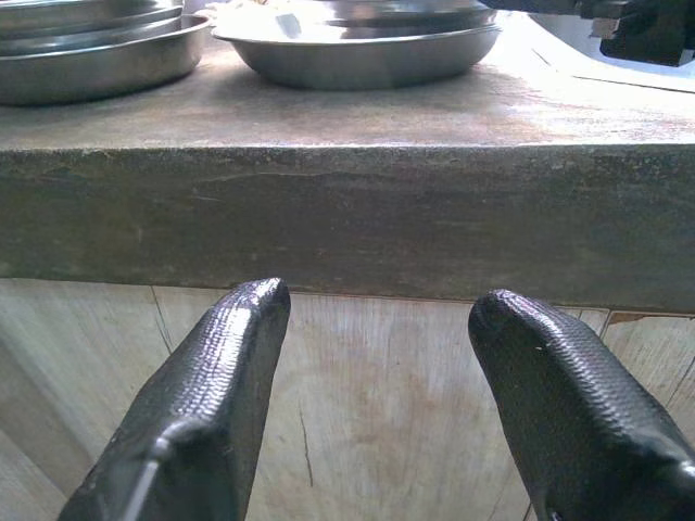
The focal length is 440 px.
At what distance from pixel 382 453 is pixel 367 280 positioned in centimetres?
19.7

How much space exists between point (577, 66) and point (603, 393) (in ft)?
0.863

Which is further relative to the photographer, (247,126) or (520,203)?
(247,126)

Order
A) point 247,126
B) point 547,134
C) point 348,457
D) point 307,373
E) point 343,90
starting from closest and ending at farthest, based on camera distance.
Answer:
point 547,134 < point 247,126 < point 343,90 < point 307,373 < point 348,457

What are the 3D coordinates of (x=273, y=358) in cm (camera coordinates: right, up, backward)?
(-1.7, -2.1, -9.2)

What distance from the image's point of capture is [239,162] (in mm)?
189

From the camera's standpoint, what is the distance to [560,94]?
0.739ft

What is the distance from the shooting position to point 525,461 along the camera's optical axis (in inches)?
3.06

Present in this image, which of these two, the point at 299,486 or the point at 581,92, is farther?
the point at 299,486

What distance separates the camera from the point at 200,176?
0.195m

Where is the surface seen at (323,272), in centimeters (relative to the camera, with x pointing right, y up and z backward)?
(-1.6, -0.7, -21.8)

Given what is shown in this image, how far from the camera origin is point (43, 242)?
0.232 metres

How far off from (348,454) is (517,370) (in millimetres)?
312

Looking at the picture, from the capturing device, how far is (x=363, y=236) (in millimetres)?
202

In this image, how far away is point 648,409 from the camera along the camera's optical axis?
0.060 m

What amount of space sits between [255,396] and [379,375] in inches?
8.99

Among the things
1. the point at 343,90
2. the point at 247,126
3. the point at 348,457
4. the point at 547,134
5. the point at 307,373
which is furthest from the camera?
the point at 348,457

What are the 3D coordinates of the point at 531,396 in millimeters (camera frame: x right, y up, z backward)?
(30, -23, -76)

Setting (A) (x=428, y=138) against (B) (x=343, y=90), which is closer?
(A) (x=428, y=138)

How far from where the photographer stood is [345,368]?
0.967ft

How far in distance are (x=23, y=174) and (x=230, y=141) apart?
0.105m

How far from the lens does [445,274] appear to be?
209 mm
